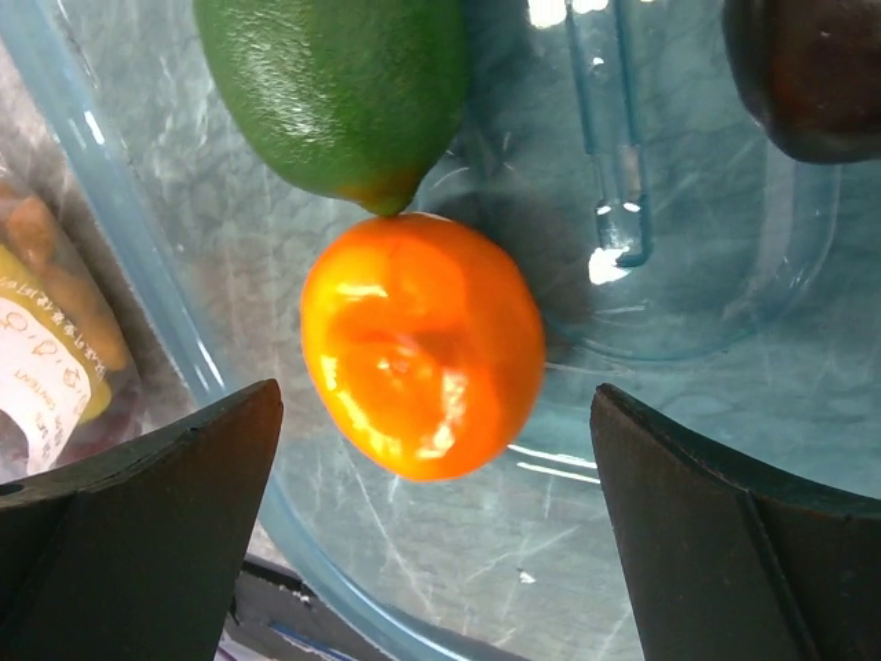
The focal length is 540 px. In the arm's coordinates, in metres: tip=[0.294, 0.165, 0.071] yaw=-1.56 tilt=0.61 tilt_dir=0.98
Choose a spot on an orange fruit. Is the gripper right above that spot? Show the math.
Orange fruit: pixel (423, 340)
Going straight down, the gripper lands at: (432, 394)
Gap right in the image ~ -0.004 m
Gap up in the image ~ 0.015 m
Image right, in the arm's axes = (cos(yaw), sin(yaw)) = (cos(-1.56), sin(-1.56)) = (0.011, -1.000)
Image up, in the arm's axes = (-sin(yaw), cos(yaw)) = (1.000, 0.011)
Move = gap right * image right + gap up * image up = -0.004 * (0.011, -1.000) + 0.015 * (1.000, 0.011) = (0.015, 0.004) m
New position = tip + move = (0.294, 0.165) + (0.015, 0.004) = (0.309, 0.169) m
Distance to move = sqrt(0.015**2 + 0.004**2) = 0.016 m
Lined up (within 0.02 m)? 0.016 < 0.02, so yes
